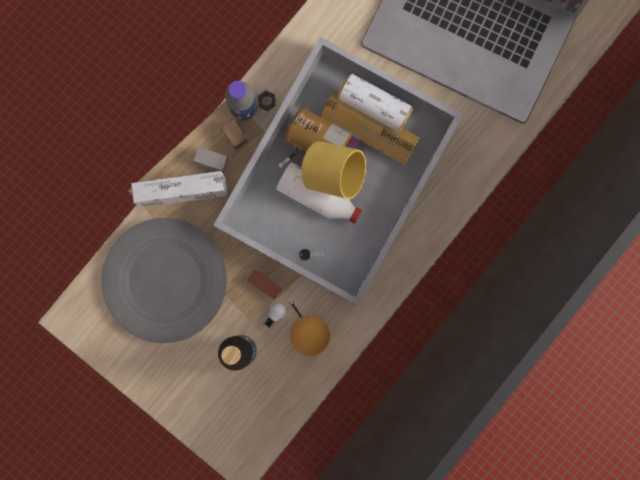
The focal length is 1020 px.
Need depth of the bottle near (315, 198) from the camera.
188 cm
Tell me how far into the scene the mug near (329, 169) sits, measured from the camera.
178 cm
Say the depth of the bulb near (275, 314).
190 cm
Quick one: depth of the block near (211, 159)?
191 cm
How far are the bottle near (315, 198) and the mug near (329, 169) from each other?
11 cm
